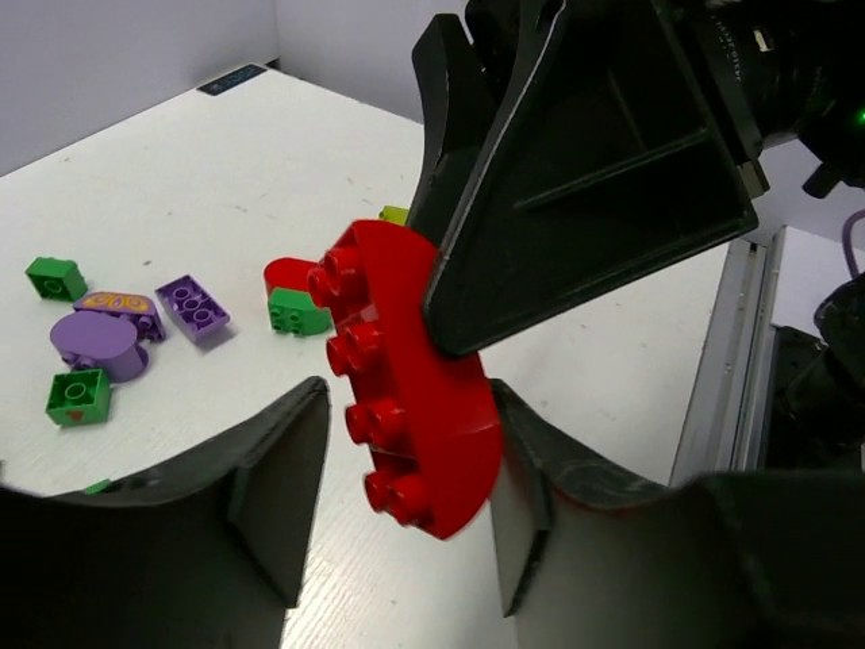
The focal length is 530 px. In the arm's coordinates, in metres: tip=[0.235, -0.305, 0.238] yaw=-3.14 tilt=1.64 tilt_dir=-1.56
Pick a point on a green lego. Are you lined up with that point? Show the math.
Green lego: at (58, 280)
Where the gripper would land, going straight down: (403, 389)
Gap right in the picture ≈ -0.279 m
Gap up in the picture ≈ 0.234 m
Picture right, in the arm's axes = (cos(yaw), sin(yaw)) = (cos(-3.14), sin(-3.14)) = (-1.000, -0.002)
Picture up, in the arm's axes = (-sin(yaw), cos(yaw)) = (0.002, -1.000)
Move = gap right × picture right + gap up × picture up = -0.279 × (-1.000, -0.002) + 0.234 × (0.002, -1.000) = (0.279, -0.233) m
Goal = tip + move = (0.235, -0.305) + (0.279, -0.233) = (0.514, -0.538) m
Length of the move = √(0.279² + (-0.233)²) = 0.363 m
Lined up (within 0.02 m)? 0.363 ≥ 0.02, so no
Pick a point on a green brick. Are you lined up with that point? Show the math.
Green brick: at (295, 317)
Where the gripper would land, going straight down: (403, 389)
Gap right in the picture ≈ -0.081 m
Gap up in the picture ≈ 0.215 m
Picture right, in the arm's axes = (cos(yaw), sin(yaw)) = (cos(-3.14), sin(-3.14)) = (-1.000, -0.002)
Picture up, in the arm's axes = (-sin(yaw), cos(yaw)) = (0.002, -1.000)
Move = gap right × picture right + gap up × picture up = -0.081 × (-1.000, -0.002) + 0.215 × (0.002, -1.000) = (0.081, -0.215) m
Goal = tip + move = (0.235, -0.305) + (0.081, -0.215) = (0.316, -0.520) m
Length of the move = √(0.081² + (-0.215)²) = 0.230 m
Lined up (within 0.02 m)? 0.230 ≥ 0.02, so no
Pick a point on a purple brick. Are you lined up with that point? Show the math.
Purple brick: at (187, 303)
Where the gripper would land, going straight down: (403, 389)
Gap right in the picture ≈ -0.171 m
Gap up in the picture ≈ 0.223 m
Picture right, in the arm's axes = (cos(yaw), sin(yaw)) = (cos(-3.14), sin(-3.14)) = (-1.000, -0.002)
Picture up, in the arm's axes = (-sin(yaw), cos(yaw)) = (0.002, -1.000)
Move = gap right × picture right + gap up × picture up = -0.171 × (-1.000, -0.002) + 0.223 × (0.002, -1.000) = (0.171, -0.223) m
Goal = tip + move = (0.235, -0.305) + (0.171, -0.223) = (0.406, -0.528) m
Length of the move = √(0.171² + (-0.223)²) = 0.281 m
Lined up (within 0.02 m)? 0.281 ≥ 0.02, so no
